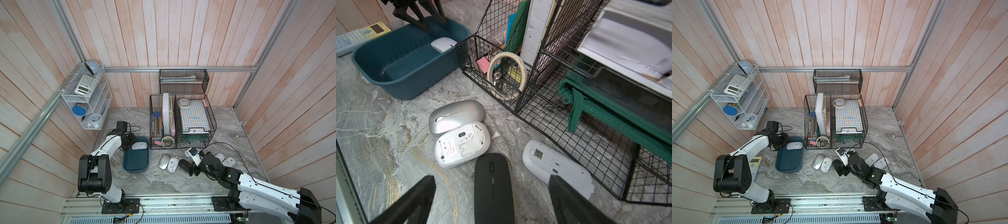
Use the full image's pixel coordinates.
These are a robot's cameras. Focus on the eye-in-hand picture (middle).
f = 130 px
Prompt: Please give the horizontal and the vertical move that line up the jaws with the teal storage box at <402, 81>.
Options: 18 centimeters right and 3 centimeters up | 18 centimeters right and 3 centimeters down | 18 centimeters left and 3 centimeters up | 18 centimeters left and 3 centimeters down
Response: 18 centimeters left and 3 centimeters up

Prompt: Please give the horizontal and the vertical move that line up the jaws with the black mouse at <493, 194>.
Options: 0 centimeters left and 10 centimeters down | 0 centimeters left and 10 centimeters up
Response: 0 centimeters left and 10 centimeters down

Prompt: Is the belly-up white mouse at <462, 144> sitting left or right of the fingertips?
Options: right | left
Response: left

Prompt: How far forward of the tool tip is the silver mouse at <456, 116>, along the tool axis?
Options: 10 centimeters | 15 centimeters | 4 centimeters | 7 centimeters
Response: 15 centimeters

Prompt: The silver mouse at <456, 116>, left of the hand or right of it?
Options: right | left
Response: left

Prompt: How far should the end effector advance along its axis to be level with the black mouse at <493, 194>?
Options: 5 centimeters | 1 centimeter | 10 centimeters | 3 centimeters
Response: 5 centimeters

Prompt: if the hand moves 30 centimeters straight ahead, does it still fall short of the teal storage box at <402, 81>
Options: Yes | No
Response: No

